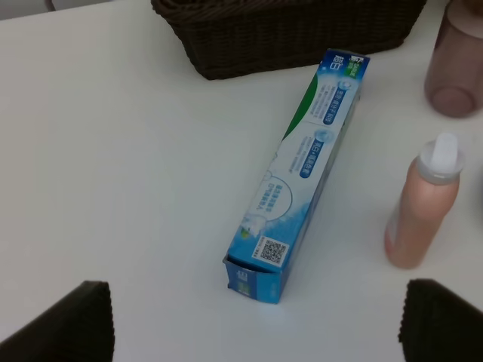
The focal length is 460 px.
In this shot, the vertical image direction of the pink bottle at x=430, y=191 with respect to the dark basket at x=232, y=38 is down.
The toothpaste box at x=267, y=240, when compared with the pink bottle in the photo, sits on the left.
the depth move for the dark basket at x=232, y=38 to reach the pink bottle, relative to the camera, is closer
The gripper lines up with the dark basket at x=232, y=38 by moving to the left.
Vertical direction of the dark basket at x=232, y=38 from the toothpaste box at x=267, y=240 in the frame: up
